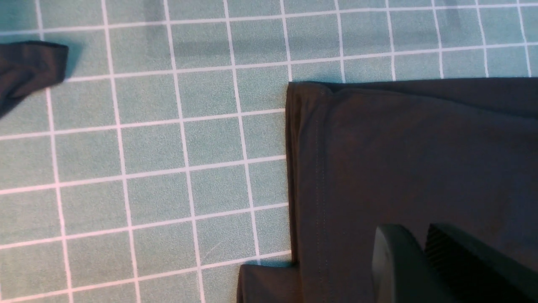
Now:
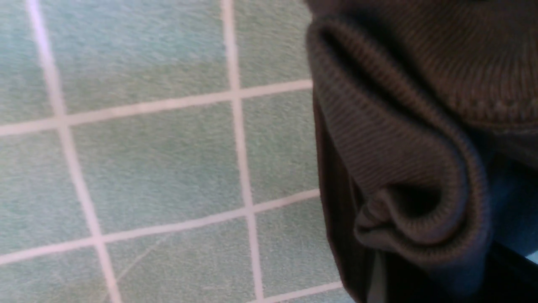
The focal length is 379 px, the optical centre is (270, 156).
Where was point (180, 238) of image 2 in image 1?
out of view
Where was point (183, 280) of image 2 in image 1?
out of view
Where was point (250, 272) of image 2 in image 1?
out of view
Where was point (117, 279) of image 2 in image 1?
out of view
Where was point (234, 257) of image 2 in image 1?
out of view
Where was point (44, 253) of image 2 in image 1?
out of view
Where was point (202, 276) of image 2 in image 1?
out of view
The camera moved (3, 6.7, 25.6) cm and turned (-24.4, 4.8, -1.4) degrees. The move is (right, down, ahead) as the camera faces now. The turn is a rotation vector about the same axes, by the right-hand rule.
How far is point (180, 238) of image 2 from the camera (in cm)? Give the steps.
Same point in image 1: out of view, so can't triangulate
Depth ≈ 12.7 cm
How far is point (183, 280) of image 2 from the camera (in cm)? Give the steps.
Same point in image 1: out of view, so can't triangulate
Depth ≈ 13.4 cm
